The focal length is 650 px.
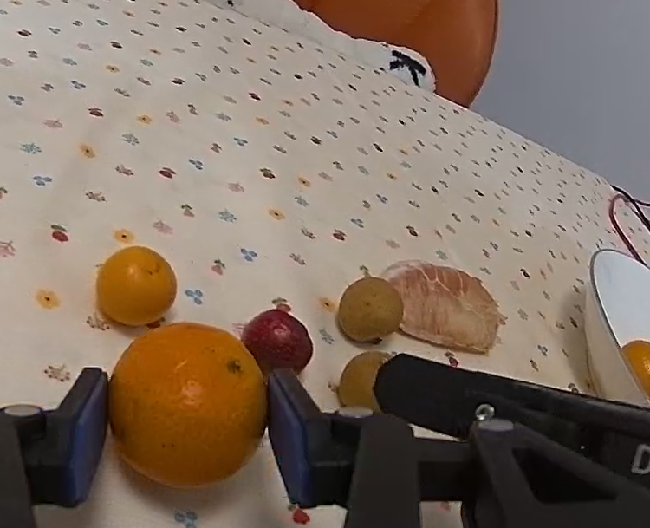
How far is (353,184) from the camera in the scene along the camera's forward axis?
0.358 metres

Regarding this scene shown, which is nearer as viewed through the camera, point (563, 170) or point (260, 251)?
point (260, 251)

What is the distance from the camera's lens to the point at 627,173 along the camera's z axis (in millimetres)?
1223

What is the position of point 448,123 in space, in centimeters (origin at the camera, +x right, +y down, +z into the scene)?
(10.8, -11.7, 53.9)

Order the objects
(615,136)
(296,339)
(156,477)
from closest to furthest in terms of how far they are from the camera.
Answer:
(156,477) → (296,339) → (615,136)

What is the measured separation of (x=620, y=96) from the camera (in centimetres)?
126.2

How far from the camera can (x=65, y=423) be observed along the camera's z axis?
10.7cm

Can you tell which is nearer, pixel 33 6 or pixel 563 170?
pixel 33 6

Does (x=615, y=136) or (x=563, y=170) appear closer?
(x=563, y=170)

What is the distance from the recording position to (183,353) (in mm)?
142

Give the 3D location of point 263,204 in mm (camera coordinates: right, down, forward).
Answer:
(-28, -27, 294)

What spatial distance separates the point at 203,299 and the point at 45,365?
69 mm

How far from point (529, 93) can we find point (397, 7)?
0.805 m

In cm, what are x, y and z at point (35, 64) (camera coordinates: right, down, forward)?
(-14.0, -9.8, 28.3)

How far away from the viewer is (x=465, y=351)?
0.297 meters

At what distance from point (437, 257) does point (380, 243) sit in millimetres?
40

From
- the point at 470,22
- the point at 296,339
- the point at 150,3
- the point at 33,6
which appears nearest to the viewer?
the point at 296,339

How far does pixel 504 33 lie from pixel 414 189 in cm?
139.1

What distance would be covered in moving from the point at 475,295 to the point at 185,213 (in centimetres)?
14.0

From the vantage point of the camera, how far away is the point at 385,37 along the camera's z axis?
819 millimetres

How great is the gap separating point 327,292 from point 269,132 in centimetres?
11.7

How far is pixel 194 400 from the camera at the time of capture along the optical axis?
136mm

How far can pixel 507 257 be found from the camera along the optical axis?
0.399 metres
